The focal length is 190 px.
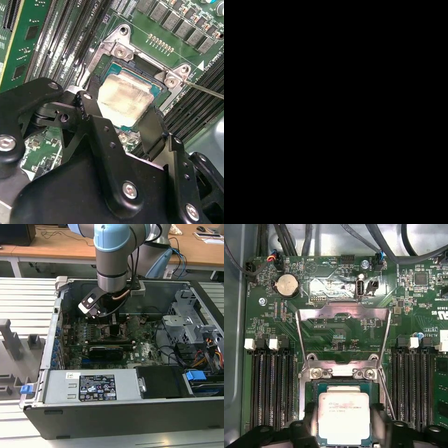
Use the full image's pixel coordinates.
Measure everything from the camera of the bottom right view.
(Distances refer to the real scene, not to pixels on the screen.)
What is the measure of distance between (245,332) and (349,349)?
9.7cm

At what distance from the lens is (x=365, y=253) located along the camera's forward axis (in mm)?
187

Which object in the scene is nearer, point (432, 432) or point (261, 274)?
point (432, 432)

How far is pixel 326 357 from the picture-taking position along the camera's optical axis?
166mm

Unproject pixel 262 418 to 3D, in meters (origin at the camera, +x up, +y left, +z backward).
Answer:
(-0.072, 0.064, -0.161)

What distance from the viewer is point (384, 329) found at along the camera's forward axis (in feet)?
0.550

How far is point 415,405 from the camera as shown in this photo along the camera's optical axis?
0.160 metres

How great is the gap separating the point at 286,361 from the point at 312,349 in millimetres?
25

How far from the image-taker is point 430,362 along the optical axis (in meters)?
0.160

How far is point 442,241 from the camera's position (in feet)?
0.617

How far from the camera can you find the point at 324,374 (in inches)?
6.27

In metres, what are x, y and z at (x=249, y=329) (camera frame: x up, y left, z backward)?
(0.006, 0.080, -0.169)

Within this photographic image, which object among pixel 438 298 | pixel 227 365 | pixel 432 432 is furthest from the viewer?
pixel 438 298

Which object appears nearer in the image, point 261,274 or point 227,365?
point 227,365

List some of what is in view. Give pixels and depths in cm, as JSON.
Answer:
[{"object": "cpu cover", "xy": [344, 312], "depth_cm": 16.9}, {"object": "green board", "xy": [409, 294], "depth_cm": 17.0}]

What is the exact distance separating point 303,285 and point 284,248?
48mm

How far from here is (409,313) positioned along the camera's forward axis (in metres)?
0.169

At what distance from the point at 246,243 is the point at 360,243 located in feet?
0.364
